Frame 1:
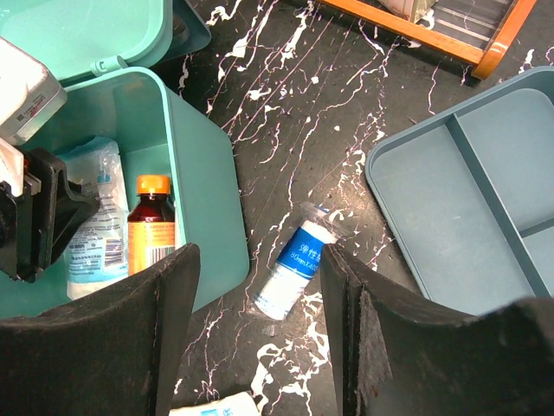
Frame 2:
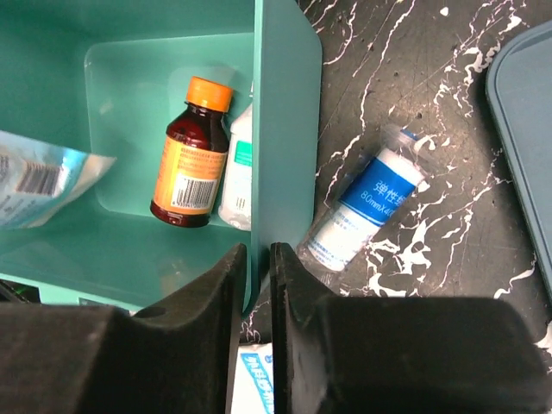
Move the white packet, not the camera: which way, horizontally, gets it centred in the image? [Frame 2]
Right

